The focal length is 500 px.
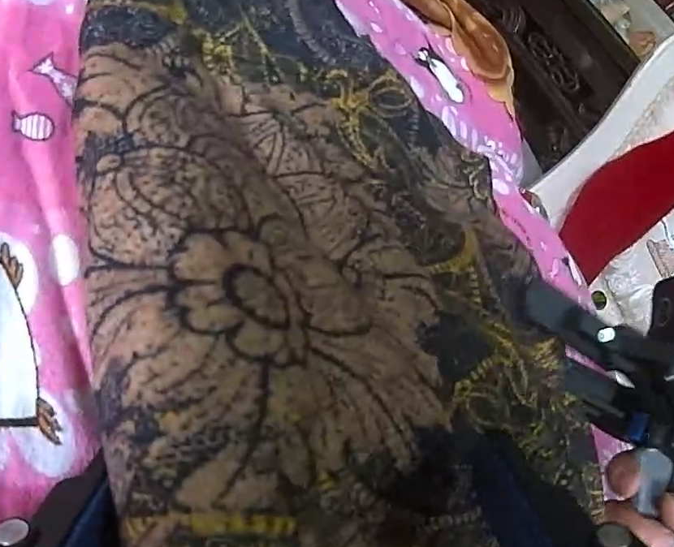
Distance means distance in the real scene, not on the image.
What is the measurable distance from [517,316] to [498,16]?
3.683ft

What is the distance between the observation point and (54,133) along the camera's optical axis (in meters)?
0.115

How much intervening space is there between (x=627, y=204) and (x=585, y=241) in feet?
0.244

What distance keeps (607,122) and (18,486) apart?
0.688 m

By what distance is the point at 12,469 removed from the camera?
8.0 cm

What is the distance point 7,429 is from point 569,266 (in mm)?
436

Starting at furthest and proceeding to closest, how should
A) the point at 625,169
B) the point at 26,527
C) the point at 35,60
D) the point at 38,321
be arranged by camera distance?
the point at 625,169
the point at 35,60
the point at 38,321
the point at 26,527

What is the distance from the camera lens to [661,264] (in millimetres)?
553

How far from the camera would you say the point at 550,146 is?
994 millimetres

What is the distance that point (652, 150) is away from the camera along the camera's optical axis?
1.705 feet

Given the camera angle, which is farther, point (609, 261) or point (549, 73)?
point (549, 73)

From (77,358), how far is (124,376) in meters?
0.026

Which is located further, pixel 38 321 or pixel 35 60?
pixel 35 60

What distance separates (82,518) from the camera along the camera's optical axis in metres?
0.073

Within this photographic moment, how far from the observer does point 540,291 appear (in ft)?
0.606

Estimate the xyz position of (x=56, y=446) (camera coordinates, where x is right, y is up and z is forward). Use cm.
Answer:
(-5.9, -3.6, 8.8)

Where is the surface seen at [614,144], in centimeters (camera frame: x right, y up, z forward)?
(36.1, 17.1, 56.0)

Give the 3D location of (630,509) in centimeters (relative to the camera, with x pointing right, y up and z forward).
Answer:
(15.0, -11.5, 19.8)

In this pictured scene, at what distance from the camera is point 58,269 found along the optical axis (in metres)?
0.102

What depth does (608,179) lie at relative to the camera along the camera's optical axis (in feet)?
1.841

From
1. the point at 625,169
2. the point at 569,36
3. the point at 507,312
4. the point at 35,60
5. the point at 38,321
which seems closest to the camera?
the point at 38,321

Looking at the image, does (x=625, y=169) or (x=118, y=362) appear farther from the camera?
(x=625, y=169)

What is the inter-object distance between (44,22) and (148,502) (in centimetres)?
14.0
